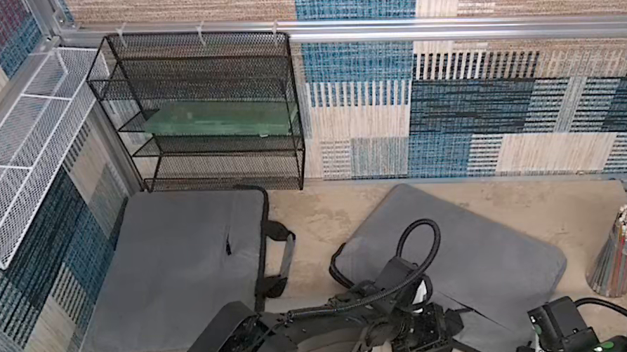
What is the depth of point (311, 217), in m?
1.17
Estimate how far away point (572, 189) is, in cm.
123.1
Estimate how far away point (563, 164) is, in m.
1.26
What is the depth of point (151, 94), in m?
1.08
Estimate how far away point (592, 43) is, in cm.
101.7
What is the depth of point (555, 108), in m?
1.14
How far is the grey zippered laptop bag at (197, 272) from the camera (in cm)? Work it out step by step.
Physical size ≈ 38.0 cm
Opposite edges: (103, 272), (291, 272)
Size in pixels = 291 − 103 = 188 px
Focal length ≈ 530 px
Depth = focal length × physical size / size in pixels = 530 × 38.0 / 188 = 107.1 cm
